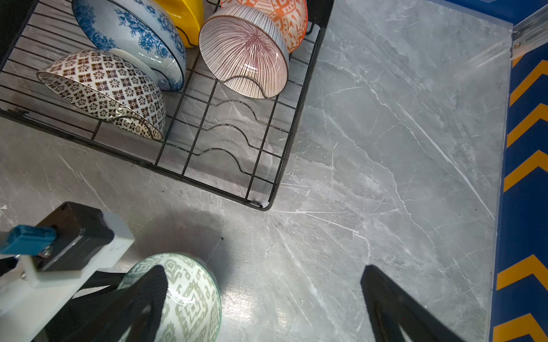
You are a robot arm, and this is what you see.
**Question:** In a list sorted by increasing x-coordinate, would an object exactly at the image centre come after or before the pale green patterned bowl at (x=191, y=312)?
**Answer:** After.

**Question:** Moving sideways at a steady speed, the pale green patterned bowl at (x=191, y=312) would exit the picture quickest by heading which way, left or right?
**Answer:** Left.

